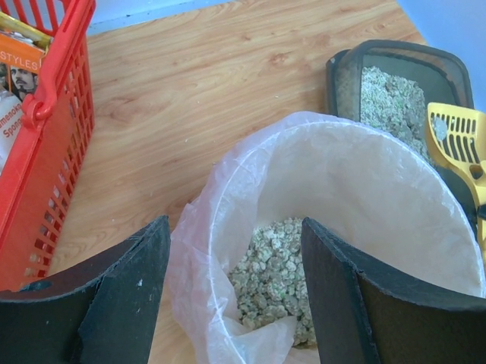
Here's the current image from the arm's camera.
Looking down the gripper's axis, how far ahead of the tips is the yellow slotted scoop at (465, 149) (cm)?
About 24.5 centimeters along the axis.
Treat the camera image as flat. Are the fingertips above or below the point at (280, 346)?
The fingertips appear above the point at (280, 346) in the camera image.
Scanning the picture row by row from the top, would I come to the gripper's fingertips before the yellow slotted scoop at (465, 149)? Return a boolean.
False.
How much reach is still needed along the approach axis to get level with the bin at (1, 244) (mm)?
Roughly 27 millimeters ahead of the tips.
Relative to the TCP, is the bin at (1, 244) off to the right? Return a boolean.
false
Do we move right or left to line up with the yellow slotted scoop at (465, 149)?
Right, as far as I can tell.
